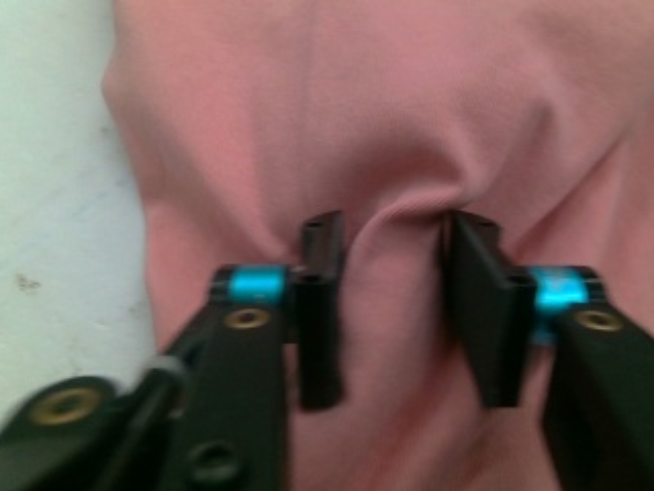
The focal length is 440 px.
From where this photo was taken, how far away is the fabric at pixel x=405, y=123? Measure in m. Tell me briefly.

Roughly 0.100 m.

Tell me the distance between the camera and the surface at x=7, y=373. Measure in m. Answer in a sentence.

It's 0.115 m away.

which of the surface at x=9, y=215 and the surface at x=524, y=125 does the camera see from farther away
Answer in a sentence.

The surface at x=9, y=215 is the more distant one.

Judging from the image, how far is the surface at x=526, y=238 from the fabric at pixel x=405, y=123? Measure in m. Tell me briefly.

Straight line: 0.053 m.

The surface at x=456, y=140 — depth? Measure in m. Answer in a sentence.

It's 0.102 m away.

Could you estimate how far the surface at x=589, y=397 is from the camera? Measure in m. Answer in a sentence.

The camera is 0.059 m from the surface at x=589, y=397.

